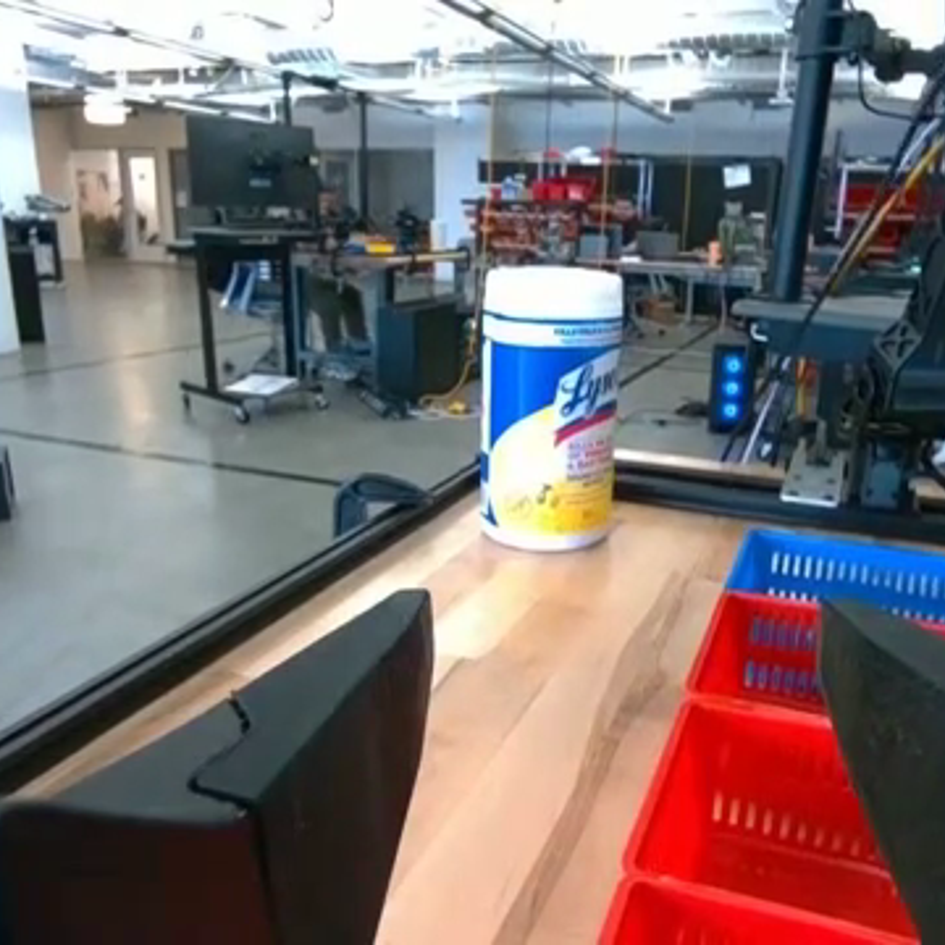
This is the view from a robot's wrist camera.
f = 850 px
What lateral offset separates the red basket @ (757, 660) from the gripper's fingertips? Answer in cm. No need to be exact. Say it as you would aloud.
Ten centimetres to the right.
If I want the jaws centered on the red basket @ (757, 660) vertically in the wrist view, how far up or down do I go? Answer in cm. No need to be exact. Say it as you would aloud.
Nineteen centimetres down.
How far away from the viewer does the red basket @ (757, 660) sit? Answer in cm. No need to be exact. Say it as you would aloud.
Forty-six centimetres.
